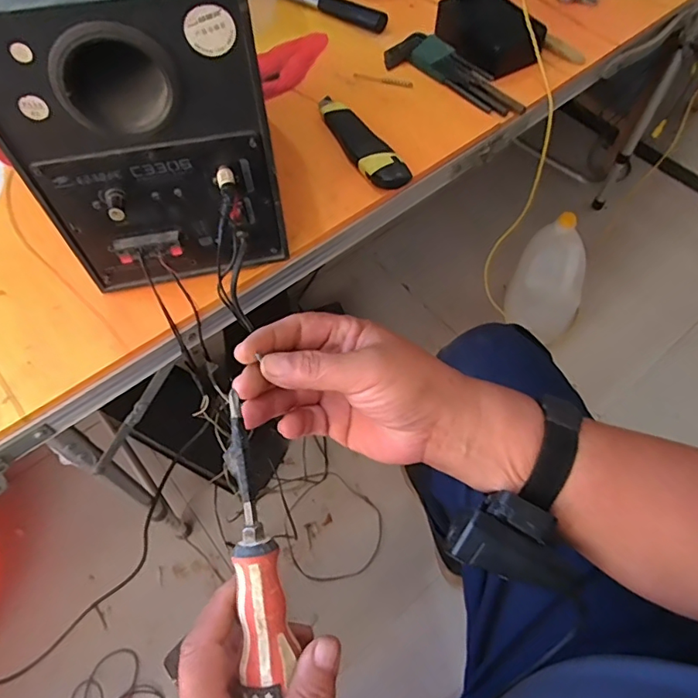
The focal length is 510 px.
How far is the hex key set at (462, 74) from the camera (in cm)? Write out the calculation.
Edges: (386, 50), (525, 111)
Actual size parallel to the image plane ~ 17.4 cm
Apparent size = sqrt((525 - 386)**2 + (111 - 50)**2) = 152 px
Distance = focal length * actual size / apparent size = 510 * 17.4 / 152 = 58.4 cm
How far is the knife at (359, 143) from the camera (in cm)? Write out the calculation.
Edges: (319, 102), (402, 186)
Actual size parallel to the image plane ~ 12.4 cm
Apparent size = sqrt((402 - 319)**2 + (186 - 102)**2) = 118 px
Distance = focal length * actual size / apparent size = 510 * 12.4 / 118 = 53.6 cm
